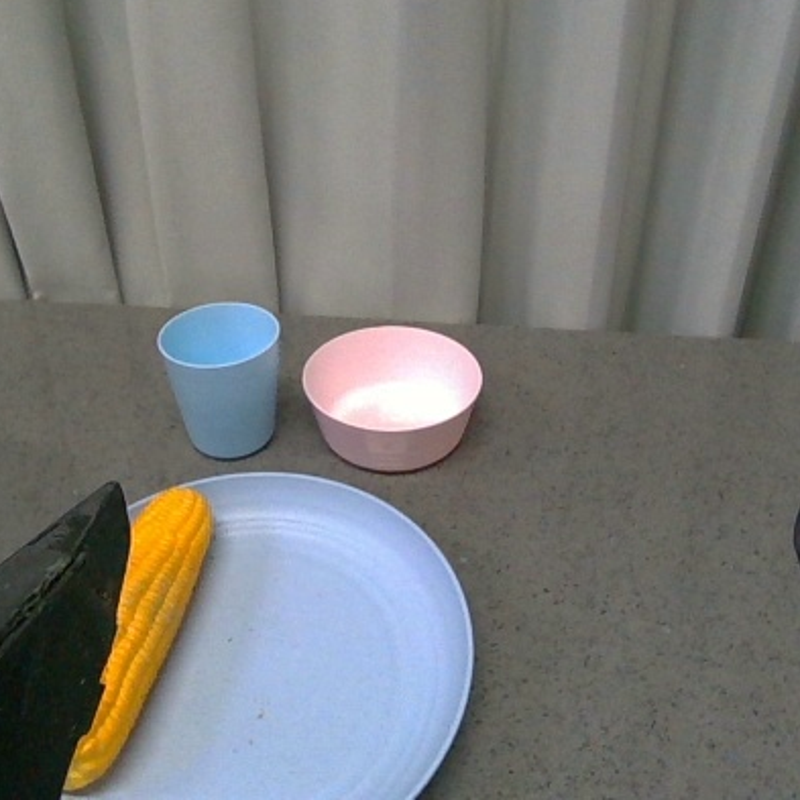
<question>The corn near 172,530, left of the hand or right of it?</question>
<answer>left</answer>
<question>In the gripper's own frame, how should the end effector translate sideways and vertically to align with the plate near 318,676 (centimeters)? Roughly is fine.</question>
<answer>4 cm left, then 28 cm down</answer>
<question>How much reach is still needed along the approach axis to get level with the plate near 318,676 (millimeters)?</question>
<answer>around 177 mm</answer>
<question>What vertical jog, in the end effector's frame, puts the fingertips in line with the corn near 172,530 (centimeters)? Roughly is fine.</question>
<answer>24 cm down</answer>
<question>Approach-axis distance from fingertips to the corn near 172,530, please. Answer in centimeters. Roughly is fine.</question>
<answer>around 23 cm</answer>
